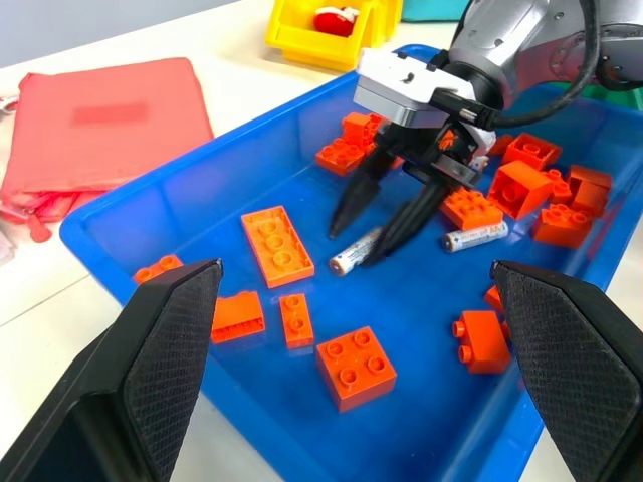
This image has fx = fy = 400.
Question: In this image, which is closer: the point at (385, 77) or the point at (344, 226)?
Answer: The point at (385, 77).

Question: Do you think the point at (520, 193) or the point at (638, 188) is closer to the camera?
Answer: The point at (638, 188).

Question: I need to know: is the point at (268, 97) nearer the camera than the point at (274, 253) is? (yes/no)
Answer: No.

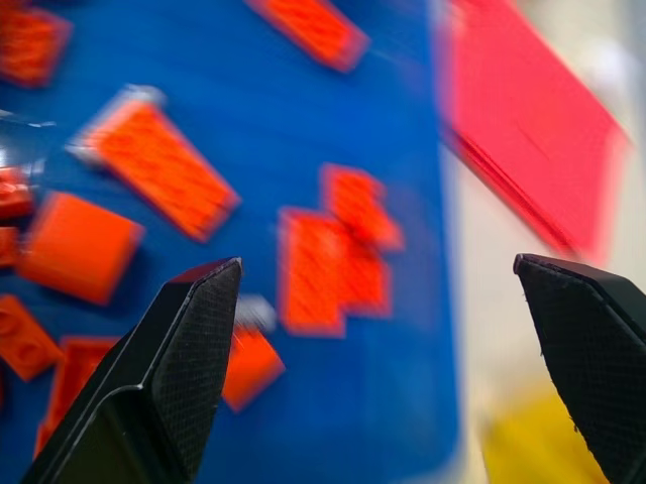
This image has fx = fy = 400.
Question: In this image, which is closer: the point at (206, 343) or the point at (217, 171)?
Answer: The point at (206, 343).

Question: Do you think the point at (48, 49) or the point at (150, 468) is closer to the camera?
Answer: The point at (150, 468).

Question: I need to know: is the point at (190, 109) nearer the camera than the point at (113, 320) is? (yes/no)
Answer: No.

